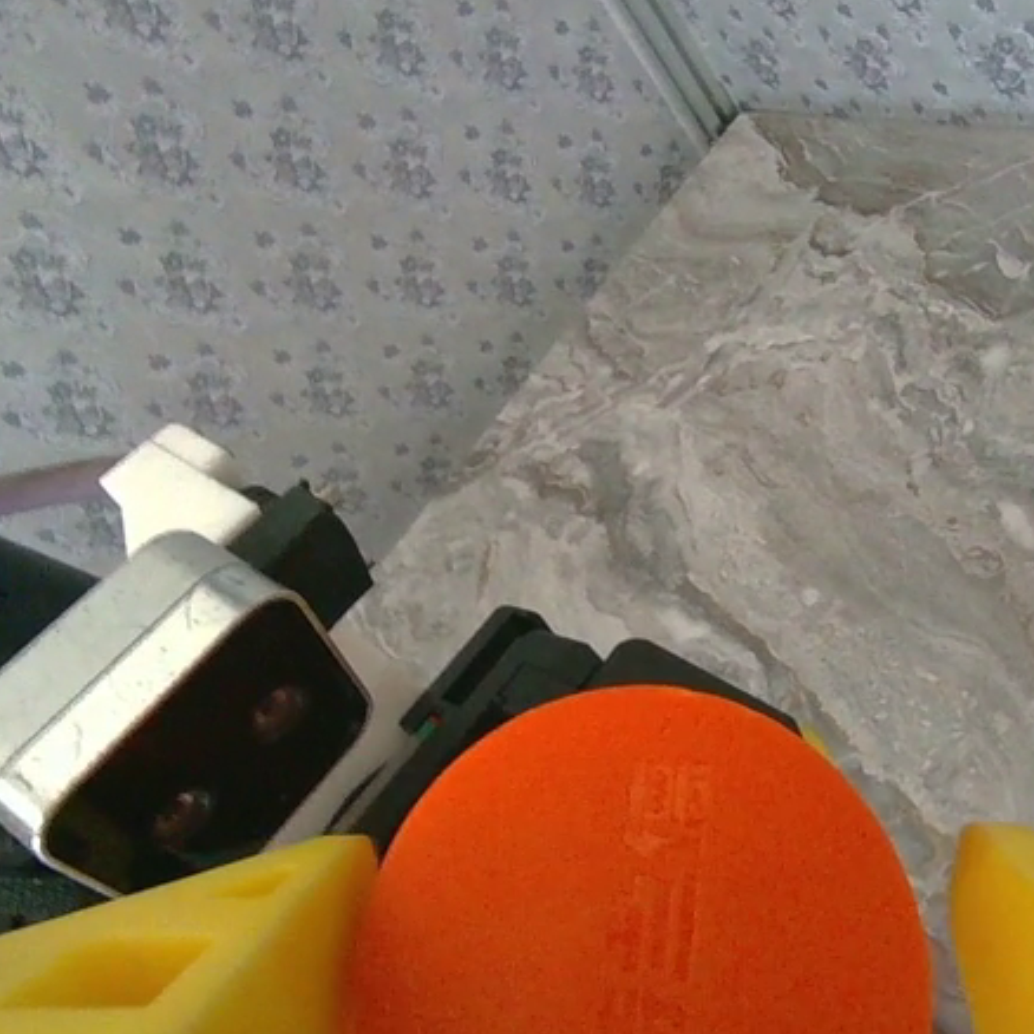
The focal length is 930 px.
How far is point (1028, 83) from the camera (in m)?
0.594
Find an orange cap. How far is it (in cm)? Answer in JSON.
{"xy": [640, 891], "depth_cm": 8.0}
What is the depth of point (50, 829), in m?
0.104
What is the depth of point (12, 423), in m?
0.615
